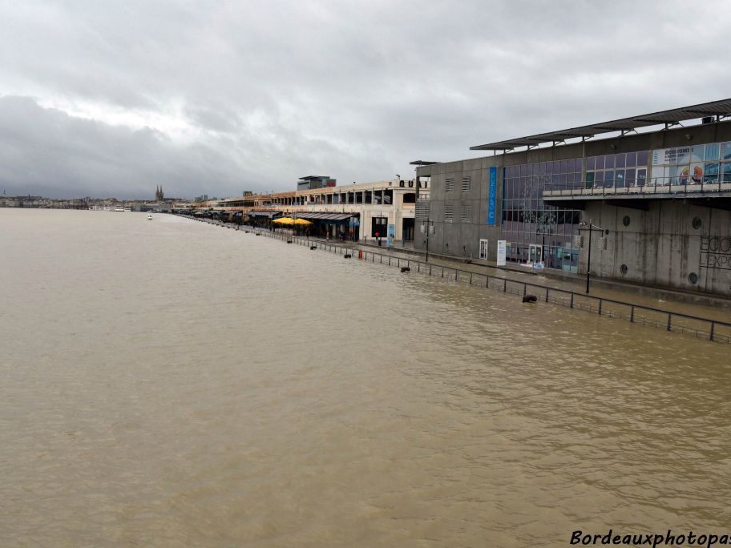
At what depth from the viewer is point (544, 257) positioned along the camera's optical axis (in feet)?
153

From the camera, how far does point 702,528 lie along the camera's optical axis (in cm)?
911

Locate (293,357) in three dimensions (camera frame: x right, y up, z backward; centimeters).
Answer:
(-243, -284, -1901)

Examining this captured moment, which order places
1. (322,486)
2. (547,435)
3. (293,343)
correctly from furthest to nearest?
(293,343) → (547,435) → (322,486)

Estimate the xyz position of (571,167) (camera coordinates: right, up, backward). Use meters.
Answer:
(16.13, 8.39, -43.75)

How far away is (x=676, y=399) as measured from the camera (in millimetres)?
15375

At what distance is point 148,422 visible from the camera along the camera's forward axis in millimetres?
13216

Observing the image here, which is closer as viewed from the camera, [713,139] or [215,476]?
[215,476]

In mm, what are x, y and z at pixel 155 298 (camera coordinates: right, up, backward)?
(-11623, -1359, -31166)

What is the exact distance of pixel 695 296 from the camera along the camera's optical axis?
100 feet

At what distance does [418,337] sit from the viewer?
22.4 m

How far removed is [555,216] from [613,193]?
9.96 m

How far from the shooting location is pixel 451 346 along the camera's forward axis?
20.9m

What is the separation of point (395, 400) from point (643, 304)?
21.5m

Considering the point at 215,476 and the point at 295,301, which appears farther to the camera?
the point at 295,301

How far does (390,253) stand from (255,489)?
2175 inches

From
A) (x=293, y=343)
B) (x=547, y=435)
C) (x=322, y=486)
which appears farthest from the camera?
(x=293, y=343)

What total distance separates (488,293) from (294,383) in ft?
69.0

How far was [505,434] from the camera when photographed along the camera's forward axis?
1271 cm

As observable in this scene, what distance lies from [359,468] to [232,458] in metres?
2.59

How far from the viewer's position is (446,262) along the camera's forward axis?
54.5 metres

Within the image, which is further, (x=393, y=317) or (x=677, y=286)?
(x=677, y=286)

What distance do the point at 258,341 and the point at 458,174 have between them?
138 ft
